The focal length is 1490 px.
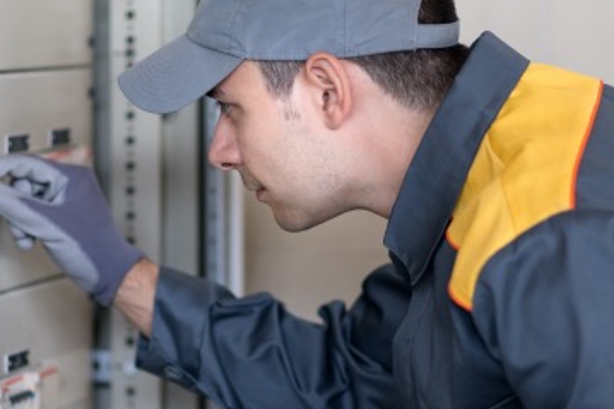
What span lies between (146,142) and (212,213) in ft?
0.46

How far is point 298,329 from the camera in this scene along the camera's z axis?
1948mm

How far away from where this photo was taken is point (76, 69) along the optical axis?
208 cm

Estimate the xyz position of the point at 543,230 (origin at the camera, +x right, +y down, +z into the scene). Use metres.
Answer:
(0.19, 0.02, 1.21)

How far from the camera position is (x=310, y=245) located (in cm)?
239

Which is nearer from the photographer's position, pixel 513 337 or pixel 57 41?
pixel 513 337

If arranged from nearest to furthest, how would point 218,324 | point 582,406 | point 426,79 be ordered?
point 582,406 → point 426,79 → point 218,324

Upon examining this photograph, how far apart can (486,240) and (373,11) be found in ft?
1.10

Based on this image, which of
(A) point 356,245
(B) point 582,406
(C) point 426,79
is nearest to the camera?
(B) point 582,406

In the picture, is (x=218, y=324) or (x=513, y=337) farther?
(x=218, y=324)

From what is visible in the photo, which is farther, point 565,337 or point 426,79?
point 426,79

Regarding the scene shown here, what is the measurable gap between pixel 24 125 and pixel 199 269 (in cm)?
40

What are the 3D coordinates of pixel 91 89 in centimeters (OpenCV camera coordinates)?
(-31, -17, 214)

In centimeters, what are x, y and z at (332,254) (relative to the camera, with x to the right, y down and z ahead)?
(4, 8, 239)

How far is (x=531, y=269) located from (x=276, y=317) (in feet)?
2.55

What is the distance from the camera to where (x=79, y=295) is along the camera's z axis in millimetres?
2110

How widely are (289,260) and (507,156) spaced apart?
1076 millimetres

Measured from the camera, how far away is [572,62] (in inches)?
88.2

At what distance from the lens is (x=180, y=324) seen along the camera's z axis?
1913 mm

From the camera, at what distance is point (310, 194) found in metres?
1.55

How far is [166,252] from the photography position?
220 cm

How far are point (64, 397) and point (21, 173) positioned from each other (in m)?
0.39

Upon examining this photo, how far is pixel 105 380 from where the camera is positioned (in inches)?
86.5
